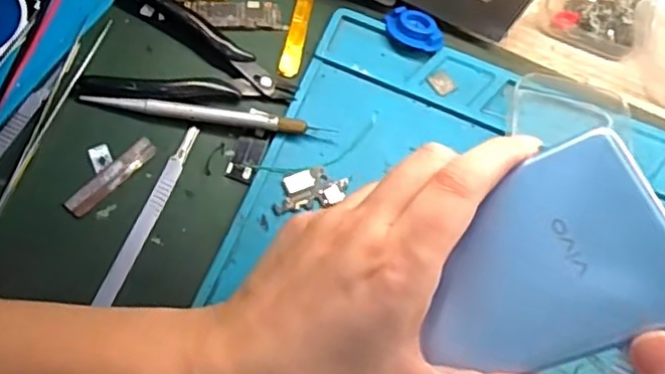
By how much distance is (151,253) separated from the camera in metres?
0.335

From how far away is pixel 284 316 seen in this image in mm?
264

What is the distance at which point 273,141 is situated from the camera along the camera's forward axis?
1.203 feet

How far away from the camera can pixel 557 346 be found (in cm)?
27.8

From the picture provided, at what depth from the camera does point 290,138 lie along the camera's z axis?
36.9 cm

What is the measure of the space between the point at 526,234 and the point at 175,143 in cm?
18.6

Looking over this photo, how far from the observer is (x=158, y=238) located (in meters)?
0.339

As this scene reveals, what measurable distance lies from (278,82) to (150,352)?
182 millimetres

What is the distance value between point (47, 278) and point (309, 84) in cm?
18.3

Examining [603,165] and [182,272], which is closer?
[603,165]

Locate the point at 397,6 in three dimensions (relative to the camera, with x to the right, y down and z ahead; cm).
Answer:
(3.9, -11.3, 40.8)

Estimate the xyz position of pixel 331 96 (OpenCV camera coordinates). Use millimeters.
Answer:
(-2, -54, 385)

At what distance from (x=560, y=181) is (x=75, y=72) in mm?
260

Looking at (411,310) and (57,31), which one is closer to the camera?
(411,310)

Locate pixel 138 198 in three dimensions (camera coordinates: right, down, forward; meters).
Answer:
(-0.106, 0.007, 0.344)

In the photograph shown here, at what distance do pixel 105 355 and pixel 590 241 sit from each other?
19.2 cm

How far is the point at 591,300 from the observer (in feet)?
0.899

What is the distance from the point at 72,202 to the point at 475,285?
20.4 cm

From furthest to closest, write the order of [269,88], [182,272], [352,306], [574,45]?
1. [574,45]
2. [269,88]
3. [182,272]
4. [352,306]

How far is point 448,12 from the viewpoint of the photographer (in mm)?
409

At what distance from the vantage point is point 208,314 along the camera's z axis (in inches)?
10.92

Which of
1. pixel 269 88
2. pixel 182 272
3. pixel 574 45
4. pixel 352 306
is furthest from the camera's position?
pixel 574 45

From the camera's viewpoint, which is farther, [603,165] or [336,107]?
[336,107]
